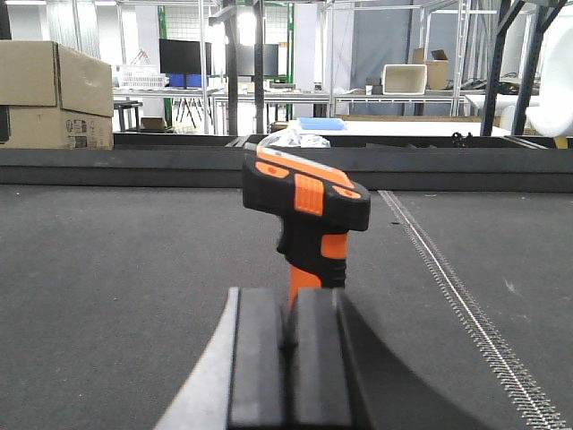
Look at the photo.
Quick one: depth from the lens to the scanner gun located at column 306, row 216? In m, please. Maybe 0.306 meters.
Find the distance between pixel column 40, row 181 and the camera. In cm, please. The camera is 95.2 centimeters from pixel column 40, row 181.
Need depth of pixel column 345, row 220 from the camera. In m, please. Close to 0.307 meters.
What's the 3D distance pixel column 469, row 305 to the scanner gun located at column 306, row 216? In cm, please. Estimated: 27.2 centimeters.
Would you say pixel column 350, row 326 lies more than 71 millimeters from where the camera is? Yes
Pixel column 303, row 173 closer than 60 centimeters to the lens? Yes
